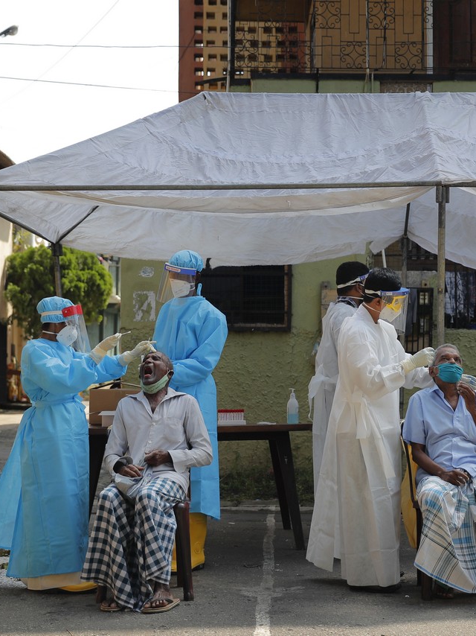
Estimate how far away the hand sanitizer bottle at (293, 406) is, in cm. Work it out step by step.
Opposite edges: (292, 388), (292, 423)
True span ≈ 27.7 cm
Span in pixels = 423 - 388 = 35 px
Focal length ≈ 970 px
Depth = focal length · true span / span in pixels = 970 · 27.7 / 35 = 767.7 cm
